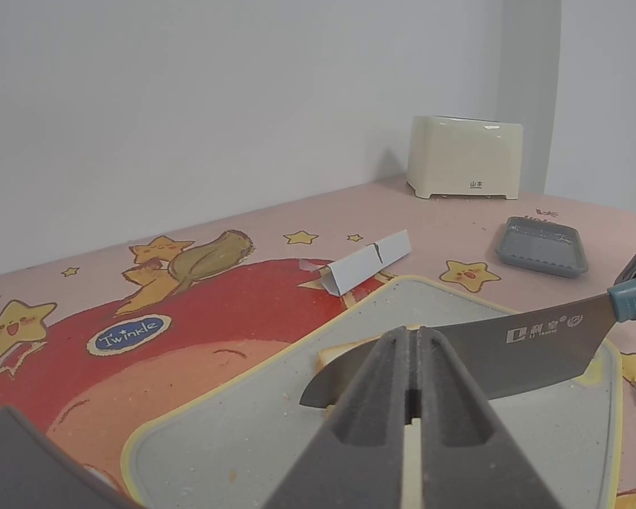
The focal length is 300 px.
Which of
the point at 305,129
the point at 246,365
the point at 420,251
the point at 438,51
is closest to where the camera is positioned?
the point at 246,365

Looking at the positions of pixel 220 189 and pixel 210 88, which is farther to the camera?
pixel 220 189

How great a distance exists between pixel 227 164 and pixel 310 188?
0.553 ft

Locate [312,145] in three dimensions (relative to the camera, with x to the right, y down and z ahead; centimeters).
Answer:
(-1.4, -18.8, 50.6)

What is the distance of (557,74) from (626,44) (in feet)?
1.105

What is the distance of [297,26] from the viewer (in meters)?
0.394

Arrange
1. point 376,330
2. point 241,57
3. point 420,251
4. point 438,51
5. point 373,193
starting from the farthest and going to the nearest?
point 438,51, point 373,193, point 241,57, point 420,251, point 376,330

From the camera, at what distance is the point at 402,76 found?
601mm

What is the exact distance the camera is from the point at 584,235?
331 mm

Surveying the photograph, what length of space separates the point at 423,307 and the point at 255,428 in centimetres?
15.1

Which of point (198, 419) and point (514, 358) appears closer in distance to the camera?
point (514, 358)

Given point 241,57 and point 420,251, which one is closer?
point 420,251

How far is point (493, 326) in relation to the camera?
0.110 metres

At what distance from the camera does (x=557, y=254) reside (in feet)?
0.927

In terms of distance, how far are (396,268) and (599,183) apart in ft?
4.092

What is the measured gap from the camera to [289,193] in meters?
0.507

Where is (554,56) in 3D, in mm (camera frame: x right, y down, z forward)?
(979, -817, 792)

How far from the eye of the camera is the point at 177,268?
12.11 inches

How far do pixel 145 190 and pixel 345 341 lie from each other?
302 mm

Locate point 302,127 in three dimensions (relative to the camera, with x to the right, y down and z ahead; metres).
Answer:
(-0.034, -0.210, 0.478)

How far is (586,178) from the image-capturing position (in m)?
0.888

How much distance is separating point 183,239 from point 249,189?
0.430ft

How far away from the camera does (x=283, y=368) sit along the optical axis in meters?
0.190
